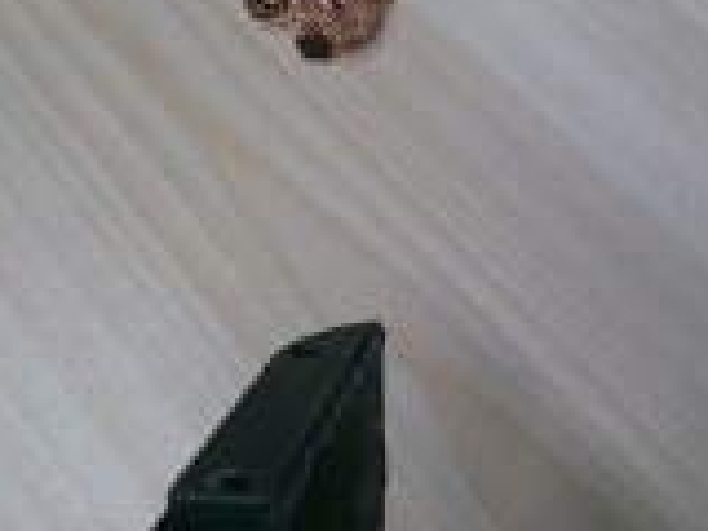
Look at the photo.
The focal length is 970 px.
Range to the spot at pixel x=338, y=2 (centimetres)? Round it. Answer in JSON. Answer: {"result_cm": 16}
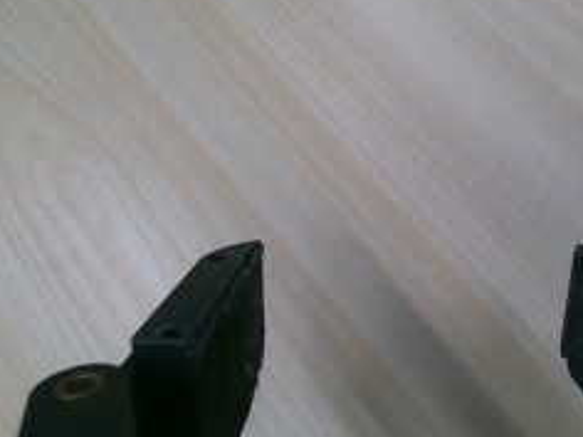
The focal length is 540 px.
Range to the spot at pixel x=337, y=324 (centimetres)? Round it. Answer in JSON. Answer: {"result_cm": 13}
